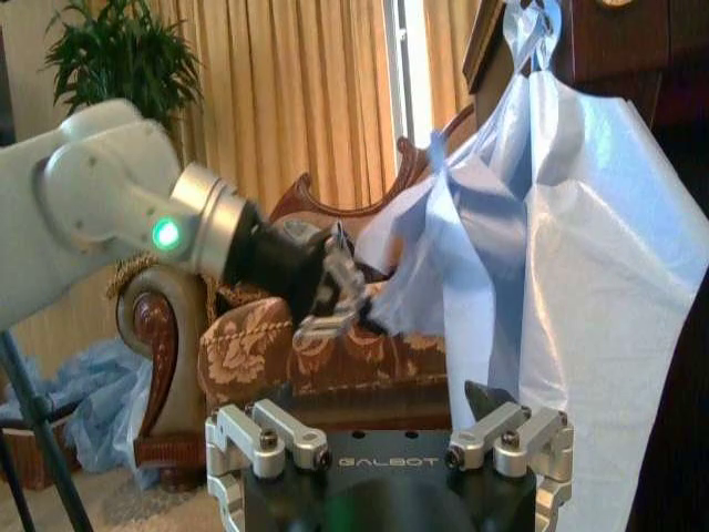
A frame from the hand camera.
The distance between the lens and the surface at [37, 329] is 230.3 cm.
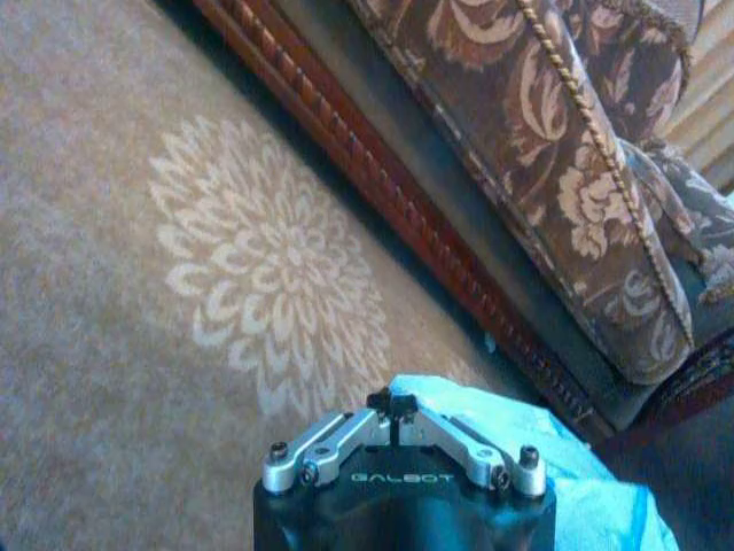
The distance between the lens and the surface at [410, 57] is 54.7 cm.
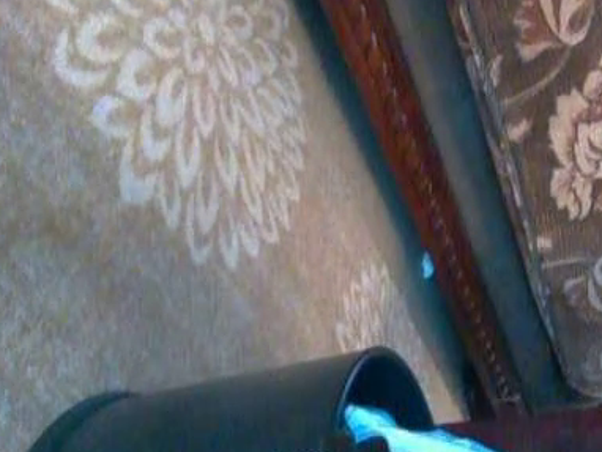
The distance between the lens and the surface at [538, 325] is 105.5 cm.
